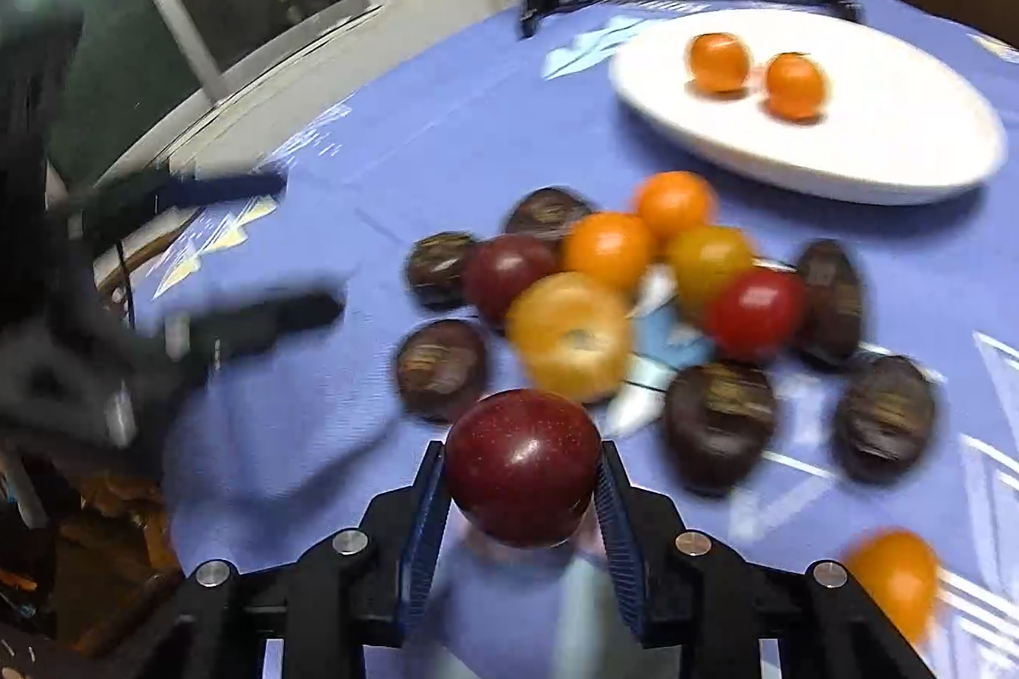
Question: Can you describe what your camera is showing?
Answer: A gripper holds a round dark red fruit above a blue patterned cloth, with more red, orange, yellow and dark fruits scattered around and a white plate holding two orange ones behind.

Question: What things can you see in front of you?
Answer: Assorted fruit, a plate, a patterned cloth, gripper jaws

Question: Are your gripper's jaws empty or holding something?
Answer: Holding something

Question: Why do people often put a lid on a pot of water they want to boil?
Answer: The lid traps heat, so the water boils sooner.

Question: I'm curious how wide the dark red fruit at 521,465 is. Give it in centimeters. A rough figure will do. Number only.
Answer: 4

